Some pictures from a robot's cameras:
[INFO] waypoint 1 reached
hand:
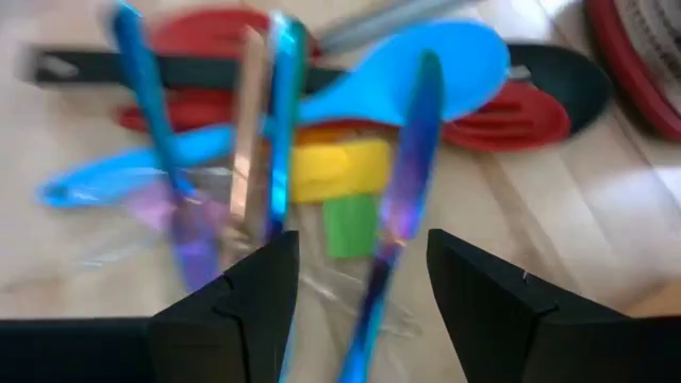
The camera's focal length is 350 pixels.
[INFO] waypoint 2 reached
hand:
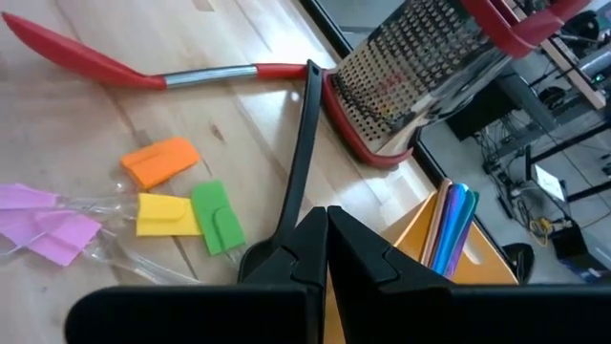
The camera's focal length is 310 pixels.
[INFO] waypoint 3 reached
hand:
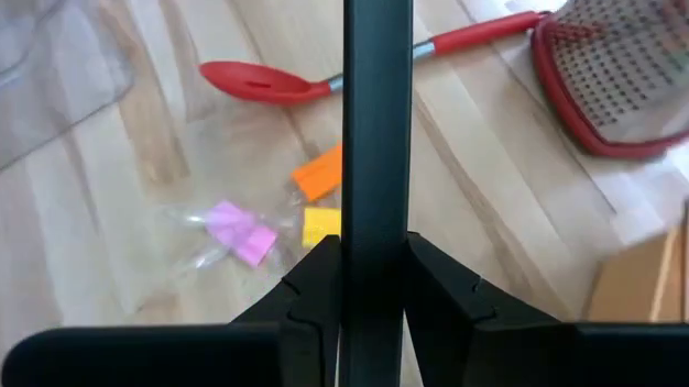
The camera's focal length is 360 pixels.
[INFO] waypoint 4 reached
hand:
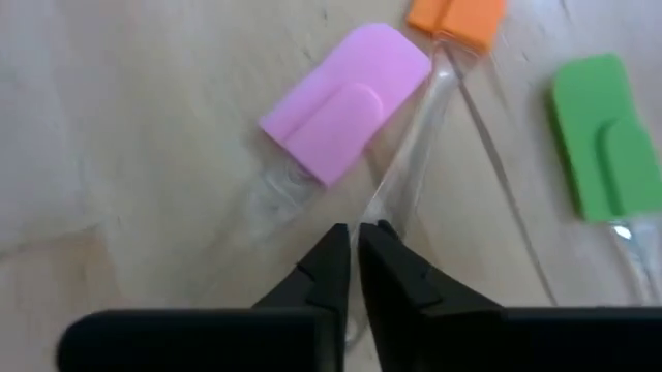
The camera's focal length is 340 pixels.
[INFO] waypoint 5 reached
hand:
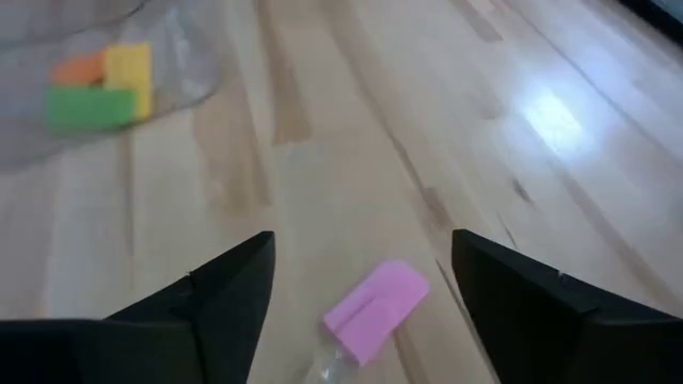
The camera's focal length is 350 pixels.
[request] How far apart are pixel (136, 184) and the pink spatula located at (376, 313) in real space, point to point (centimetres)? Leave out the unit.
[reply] 17.8
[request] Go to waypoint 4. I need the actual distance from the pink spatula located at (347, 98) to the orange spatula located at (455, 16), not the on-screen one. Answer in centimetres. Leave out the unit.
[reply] 4.6
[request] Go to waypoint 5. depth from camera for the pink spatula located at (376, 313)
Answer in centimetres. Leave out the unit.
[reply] 19.2
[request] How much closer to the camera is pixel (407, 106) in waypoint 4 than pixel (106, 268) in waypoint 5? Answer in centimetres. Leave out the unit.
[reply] 9.0
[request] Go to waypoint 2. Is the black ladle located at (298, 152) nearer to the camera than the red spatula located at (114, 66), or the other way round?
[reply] red spatula
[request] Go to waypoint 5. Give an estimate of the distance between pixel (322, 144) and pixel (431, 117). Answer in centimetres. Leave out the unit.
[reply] 9.4
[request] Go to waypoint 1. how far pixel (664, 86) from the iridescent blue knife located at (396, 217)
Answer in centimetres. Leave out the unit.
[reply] 18.8
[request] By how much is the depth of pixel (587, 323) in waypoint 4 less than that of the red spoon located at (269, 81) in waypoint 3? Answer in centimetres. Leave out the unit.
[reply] 28.9
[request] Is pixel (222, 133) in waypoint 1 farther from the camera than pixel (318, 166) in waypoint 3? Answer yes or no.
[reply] no
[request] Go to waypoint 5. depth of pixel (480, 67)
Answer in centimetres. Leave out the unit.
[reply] 32.4
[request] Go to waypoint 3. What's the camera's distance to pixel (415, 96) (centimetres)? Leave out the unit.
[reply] 33.5
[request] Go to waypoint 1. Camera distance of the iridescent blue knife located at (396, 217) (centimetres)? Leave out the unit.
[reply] 18.3
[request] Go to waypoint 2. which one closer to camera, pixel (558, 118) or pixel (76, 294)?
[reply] pixel (76, 294)
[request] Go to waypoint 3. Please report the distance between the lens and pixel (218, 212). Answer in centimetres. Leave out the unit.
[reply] 30.6
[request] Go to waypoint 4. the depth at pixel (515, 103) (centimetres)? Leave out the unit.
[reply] 11.4
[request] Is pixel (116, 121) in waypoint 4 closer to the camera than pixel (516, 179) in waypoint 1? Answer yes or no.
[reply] yes
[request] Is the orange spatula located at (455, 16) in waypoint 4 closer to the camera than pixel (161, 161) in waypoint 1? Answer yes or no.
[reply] yes
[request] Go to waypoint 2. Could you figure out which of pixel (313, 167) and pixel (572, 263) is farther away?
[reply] pixel (572, 263)
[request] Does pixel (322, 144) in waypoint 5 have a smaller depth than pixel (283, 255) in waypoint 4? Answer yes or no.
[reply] no
